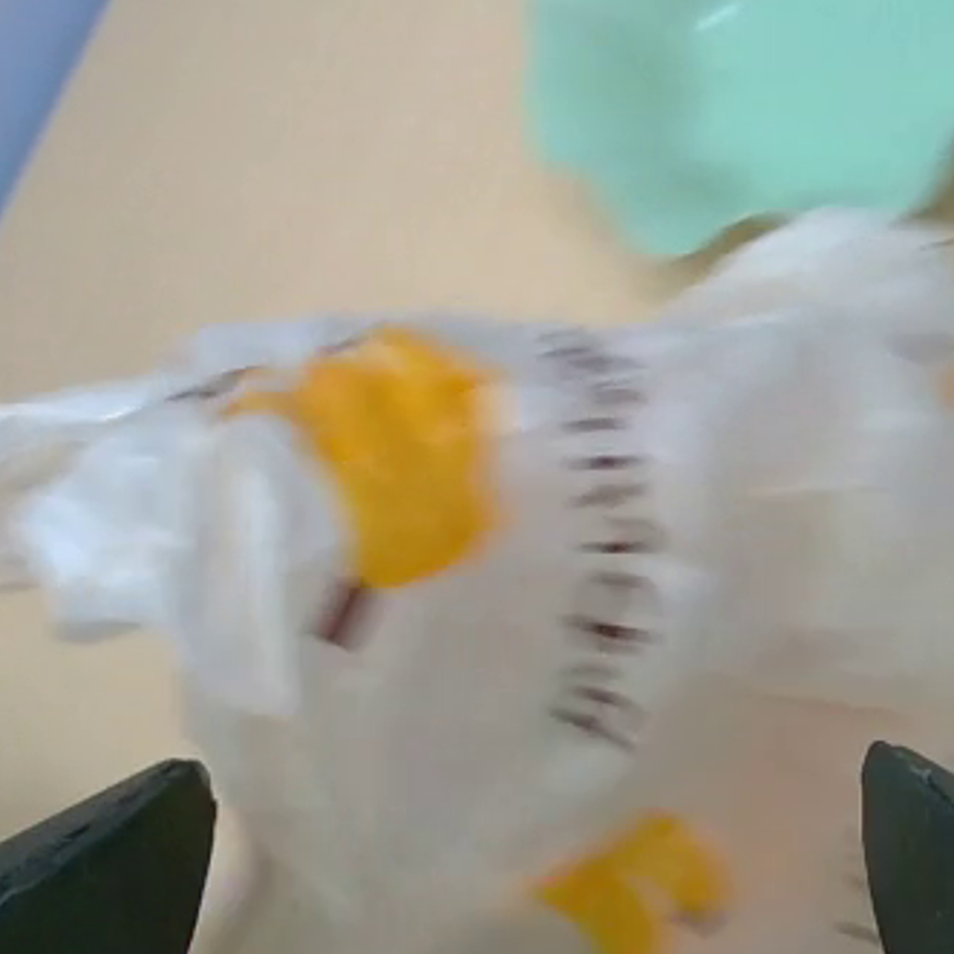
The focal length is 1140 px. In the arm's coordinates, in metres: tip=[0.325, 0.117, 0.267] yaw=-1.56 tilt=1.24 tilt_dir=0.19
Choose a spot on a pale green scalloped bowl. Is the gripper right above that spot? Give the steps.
Pale green scalloped bowl: pixel (828, 61)
Spot straight below the gripper: (939, 908)
Error right in the picture ≈ -0.002 m
Error up in the picture ≈ 0.315 m
Picture right, in the arm's axes = (cos(yaw), sin(yaw)) = (cos(-1.56), sin(-1.56)) = (0.011, -1.000)
Picture up, in the arm's axes = (-sin(yaw), cos(yaw)) = (1.000, 0.011)
Move = error right * picture right + error up * picture up = -0.002 * (0.011, -1.000) + 0.315 * (1.000, 0.011) = (0.315, 0.005) m
New position = tip + move = (0.325, 0.117) + (0.315, 0.005) = (0.640, 0.122) m
Distance to move = sqrt(0.315^2 + 0.005^2) = 0.315 m
Lined up (within 0.02 m)? 0.315 >= 0.02, so no
